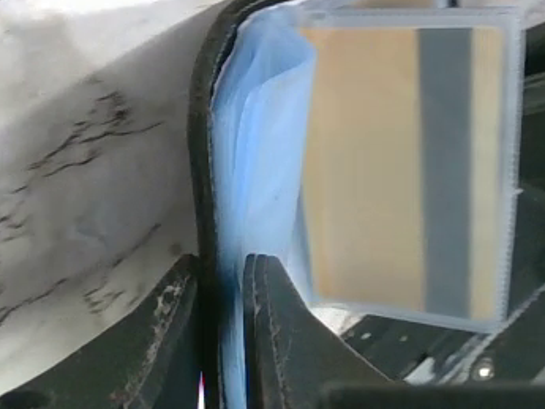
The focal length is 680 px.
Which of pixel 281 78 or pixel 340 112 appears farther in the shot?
pixel 340 112

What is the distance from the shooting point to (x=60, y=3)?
14.3cm

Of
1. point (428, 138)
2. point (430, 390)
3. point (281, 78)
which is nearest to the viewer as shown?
point (430, 390)

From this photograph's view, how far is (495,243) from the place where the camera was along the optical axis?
17.2cm

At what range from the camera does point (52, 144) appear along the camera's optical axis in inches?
6.01

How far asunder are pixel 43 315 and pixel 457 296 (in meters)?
0.106

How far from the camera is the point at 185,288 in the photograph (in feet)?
0.399

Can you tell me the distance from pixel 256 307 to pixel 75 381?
0.039 metres

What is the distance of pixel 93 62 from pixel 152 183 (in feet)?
0.116

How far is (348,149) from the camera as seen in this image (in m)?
0.173

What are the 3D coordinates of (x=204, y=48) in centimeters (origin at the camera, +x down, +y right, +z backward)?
(-3.8, -1.7, -16.6)

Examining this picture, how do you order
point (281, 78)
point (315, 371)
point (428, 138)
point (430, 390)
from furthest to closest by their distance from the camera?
point (428, 138) > point (281, 78) > point (315, 371) > point (430, 390)

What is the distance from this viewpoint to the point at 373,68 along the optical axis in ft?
0.525

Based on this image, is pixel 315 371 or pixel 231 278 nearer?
pixel 315 371

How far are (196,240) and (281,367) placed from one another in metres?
0.106

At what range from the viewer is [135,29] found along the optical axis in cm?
15.6

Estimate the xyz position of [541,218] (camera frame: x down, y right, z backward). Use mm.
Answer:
(6, 123, -316)

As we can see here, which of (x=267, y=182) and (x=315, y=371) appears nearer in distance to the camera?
(x=315, y=371)

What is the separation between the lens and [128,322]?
10.2 centimetres

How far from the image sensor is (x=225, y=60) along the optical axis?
6.17 inches

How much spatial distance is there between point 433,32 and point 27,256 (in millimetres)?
105

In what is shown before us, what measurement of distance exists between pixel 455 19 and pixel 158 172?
0.080 m

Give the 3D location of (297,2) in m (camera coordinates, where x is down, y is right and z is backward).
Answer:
(-0.053, 0.007, -0.179)
